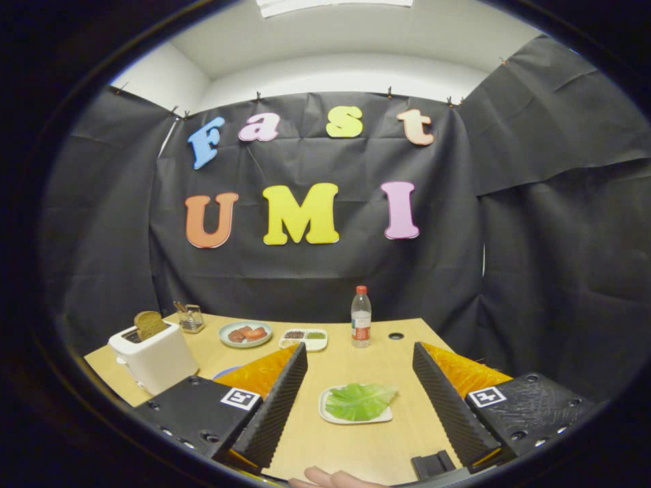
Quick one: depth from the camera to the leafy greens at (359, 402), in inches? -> roughly 12.1in
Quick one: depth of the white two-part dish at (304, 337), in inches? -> roughly 27.2in
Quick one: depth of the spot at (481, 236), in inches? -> roughly 35.3in
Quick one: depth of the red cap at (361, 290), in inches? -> roughly 24.5in
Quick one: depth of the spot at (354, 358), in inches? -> roughly 21.5in
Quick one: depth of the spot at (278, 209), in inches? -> roughly 40.3in
